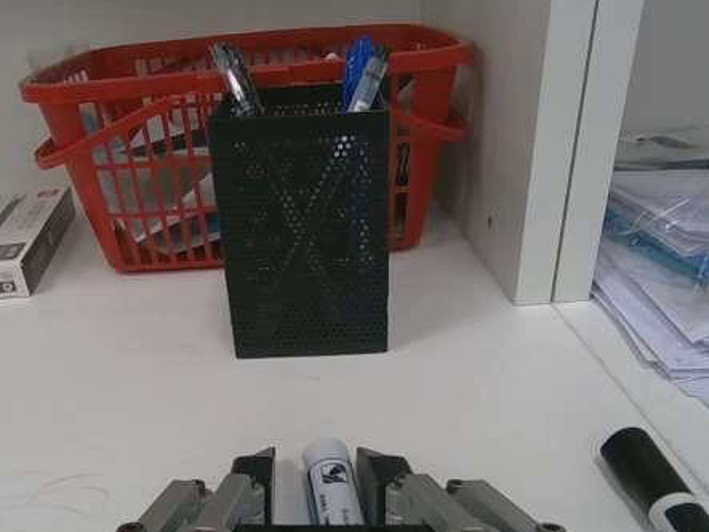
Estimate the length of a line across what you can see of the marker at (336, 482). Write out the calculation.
True size ≈ 1.4 cm
Edge pixels: (310, 488), (352, 480)
Size in pixels = √((352 − 310)² + (488 − 480)²) = 43 px
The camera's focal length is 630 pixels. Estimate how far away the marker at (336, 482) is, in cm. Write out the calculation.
Distance = focal length × true size ÷ size in pixels = 630 × 1.4 ÷ 43 = 20.5 cm
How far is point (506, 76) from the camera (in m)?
0.308
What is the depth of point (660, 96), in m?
0.505
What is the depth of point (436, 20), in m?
0.427
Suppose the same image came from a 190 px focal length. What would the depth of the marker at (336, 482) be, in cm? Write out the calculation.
Distance = focal length × true size ÷ size in pixels = 190 × 1.4 ÷ 43 = 6.2 cm
